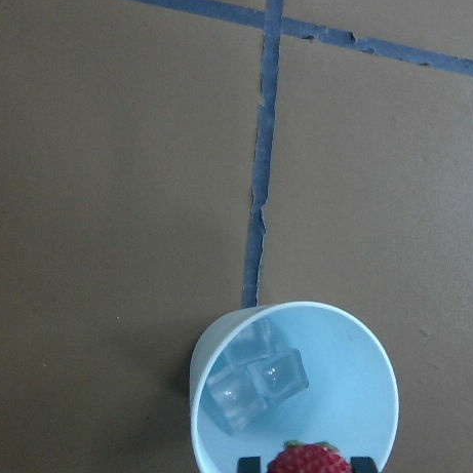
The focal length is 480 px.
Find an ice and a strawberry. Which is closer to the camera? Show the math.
Ice: at (279, 375), depth ≈ 23.7 cm
Strawberry: at (300, 458), depth ≈ 14.8 cm
Depths: 14.8 < 23.7
Closer: strawberry
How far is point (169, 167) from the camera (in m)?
0.24
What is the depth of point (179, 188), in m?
0.24
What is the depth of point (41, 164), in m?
0.22
